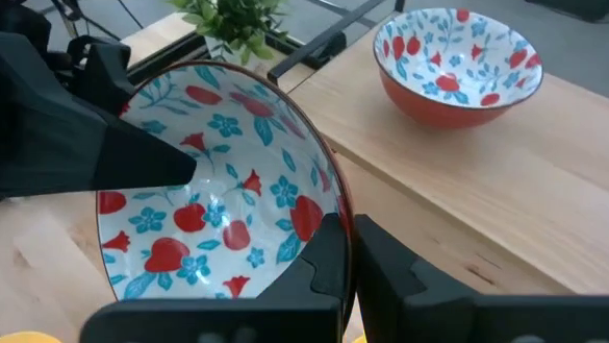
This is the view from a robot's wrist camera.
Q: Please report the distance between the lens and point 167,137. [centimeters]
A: Point 167,137 sits about 15.1 cm away.
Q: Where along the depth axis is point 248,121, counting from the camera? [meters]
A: Its depth is about 0.137 m.
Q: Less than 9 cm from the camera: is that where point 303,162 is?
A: Nope.
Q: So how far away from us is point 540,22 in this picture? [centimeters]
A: Estimated at 210.2 cm.
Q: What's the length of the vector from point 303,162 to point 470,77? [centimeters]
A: approx 22.6 cm
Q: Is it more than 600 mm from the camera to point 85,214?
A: Nope.
